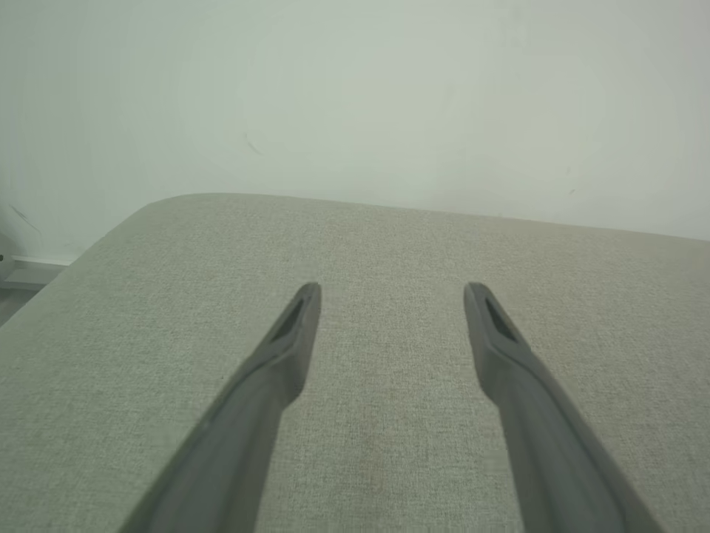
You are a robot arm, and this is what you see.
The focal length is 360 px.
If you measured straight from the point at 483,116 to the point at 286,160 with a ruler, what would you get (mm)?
About 330 millimeters, straight-line.
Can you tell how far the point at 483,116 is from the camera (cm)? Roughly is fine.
I'd say 54 centimeters.
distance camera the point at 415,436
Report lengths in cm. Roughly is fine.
That's 21 centimeters.
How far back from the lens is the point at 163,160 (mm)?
633 millimeters.
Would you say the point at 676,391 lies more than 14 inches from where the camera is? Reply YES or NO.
NO
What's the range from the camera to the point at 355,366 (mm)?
Somewhere near 251 millimeters.
